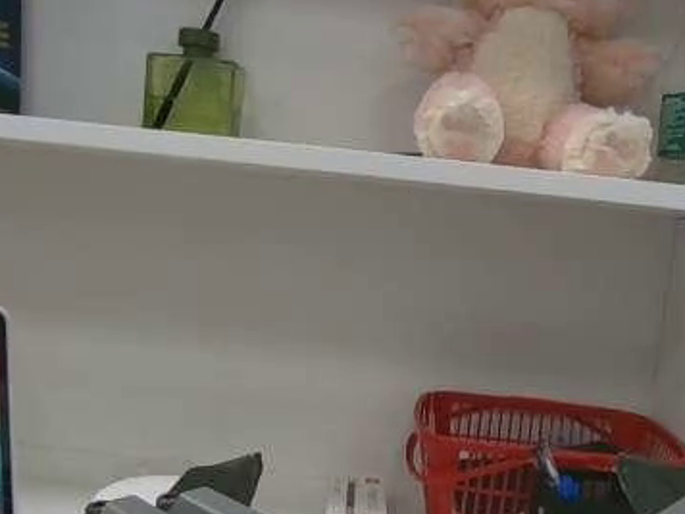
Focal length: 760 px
I'd like to know the distance between point <412, 507> and point <541, 324>.
a) 0.510 meters
b) 0.234 meters
c) 0.108 meters
b)
How far from the camera would you say point <412, 507> is?
a) 0.757 meters
b) 0.395 meters
a)
what is distance of point <541, 324> to the camera
a) 0.787 meters
b) 1.124 meters
a)
Find the distance between point <181, 81> and point <607, 355>.
a) 0.918 meters
b) 0.297 meters
c) 0.522 meters
c)
